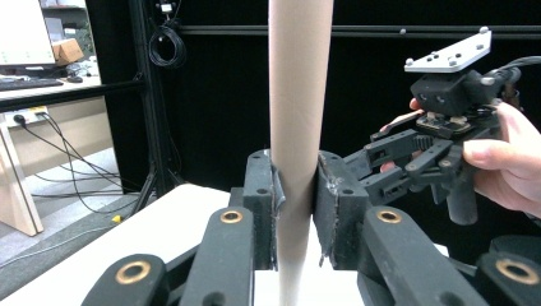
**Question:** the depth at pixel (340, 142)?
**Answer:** About 119.4cm.

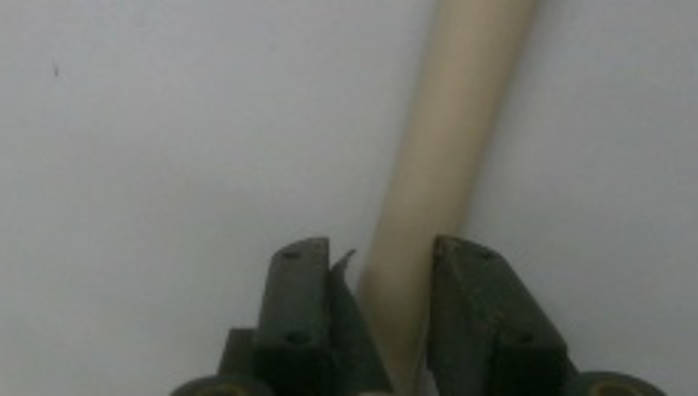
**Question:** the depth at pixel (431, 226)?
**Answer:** About 9.4cm.

